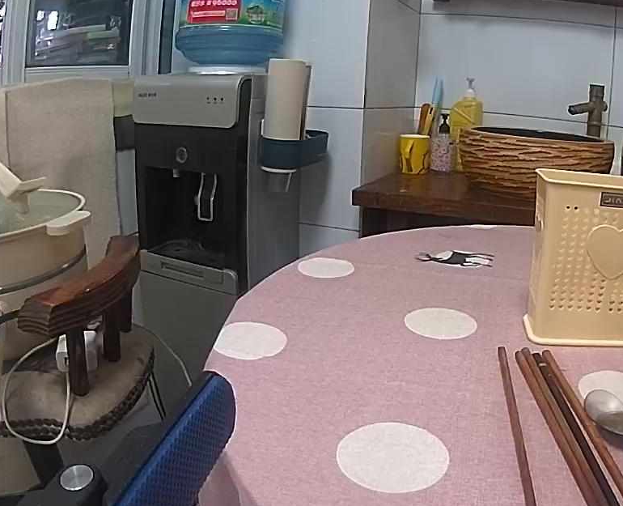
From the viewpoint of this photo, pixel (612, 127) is 1.210 meters away.
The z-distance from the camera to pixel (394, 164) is 1.370 meters.
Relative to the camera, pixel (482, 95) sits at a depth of 1.367 meters.
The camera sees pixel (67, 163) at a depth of 0.987 meters.
